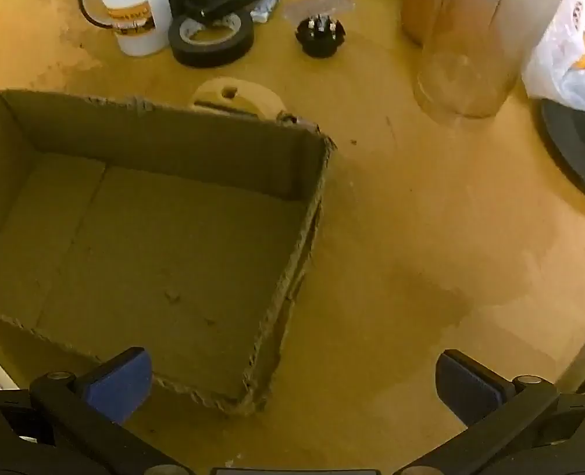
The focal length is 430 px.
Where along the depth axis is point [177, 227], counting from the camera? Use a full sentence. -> Point [177, 227] sits 270 mm from the camera.
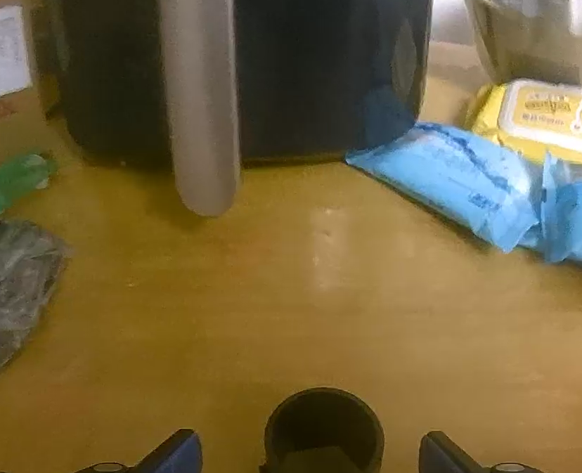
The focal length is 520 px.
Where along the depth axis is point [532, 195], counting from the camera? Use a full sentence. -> Point [532, 195] sits 288 mm from the camera.
